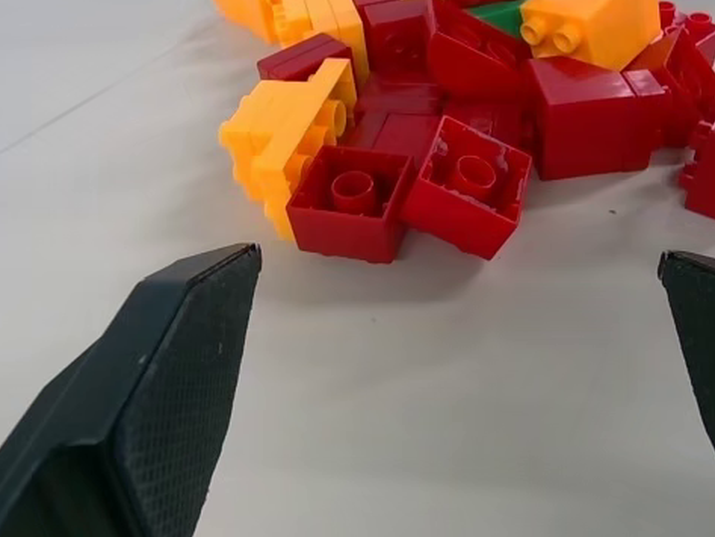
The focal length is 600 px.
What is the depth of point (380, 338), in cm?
16.1
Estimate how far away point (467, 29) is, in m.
0.20
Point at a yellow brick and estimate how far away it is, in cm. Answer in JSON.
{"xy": [594, 15], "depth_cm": 17.8}
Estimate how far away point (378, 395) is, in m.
0.15
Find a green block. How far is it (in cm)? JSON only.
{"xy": [504, 15], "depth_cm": 21.2}
